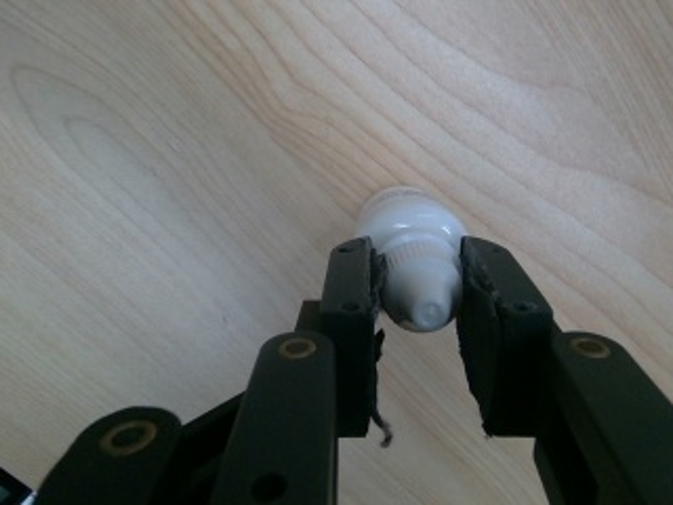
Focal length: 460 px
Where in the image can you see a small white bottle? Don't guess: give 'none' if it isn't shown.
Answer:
column 409, row 215
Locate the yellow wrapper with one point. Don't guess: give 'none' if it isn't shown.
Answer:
none
